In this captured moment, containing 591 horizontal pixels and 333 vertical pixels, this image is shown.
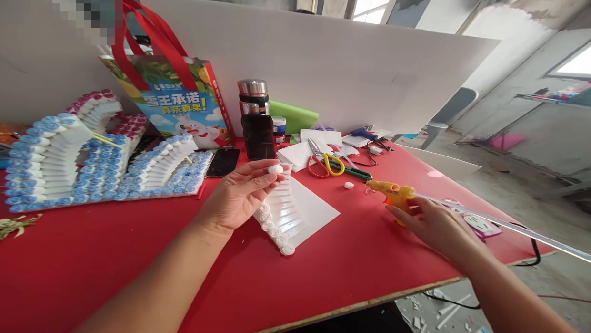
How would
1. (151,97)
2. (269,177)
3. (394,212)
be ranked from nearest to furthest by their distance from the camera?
(269,177), (394,212), (151,97)

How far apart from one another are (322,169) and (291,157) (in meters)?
0.10

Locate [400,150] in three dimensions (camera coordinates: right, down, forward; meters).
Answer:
(0.395, -0.079, 0.553)

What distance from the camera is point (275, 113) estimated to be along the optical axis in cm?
49.8

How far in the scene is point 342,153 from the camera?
49.5 centimetres

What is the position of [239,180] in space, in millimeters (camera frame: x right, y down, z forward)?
(-84, 27, 221)

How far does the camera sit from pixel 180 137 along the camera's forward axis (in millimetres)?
362

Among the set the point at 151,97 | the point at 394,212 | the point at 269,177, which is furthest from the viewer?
the point at 151,97

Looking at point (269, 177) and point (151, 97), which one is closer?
point (269, 177)

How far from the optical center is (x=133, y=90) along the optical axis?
0.30 metres

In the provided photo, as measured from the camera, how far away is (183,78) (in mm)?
296

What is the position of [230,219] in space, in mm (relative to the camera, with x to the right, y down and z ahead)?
(-84, 91, 191)

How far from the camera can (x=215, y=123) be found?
1.300 ft

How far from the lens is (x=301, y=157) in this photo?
43.7 cm

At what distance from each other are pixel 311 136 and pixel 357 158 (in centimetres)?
18.6

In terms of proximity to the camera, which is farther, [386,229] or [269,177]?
[386,229]

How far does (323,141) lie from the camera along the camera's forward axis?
506 millimetres

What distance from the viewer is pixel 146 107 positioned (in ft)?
1.09

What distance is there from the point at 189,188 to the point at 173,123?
0.23 meters

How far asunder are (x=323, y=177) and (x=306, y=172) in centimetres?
5.1

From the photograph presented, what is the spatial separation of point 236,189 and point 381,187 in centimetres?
29.3

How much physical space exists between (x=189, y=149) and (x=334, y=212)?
39.1 centimetres
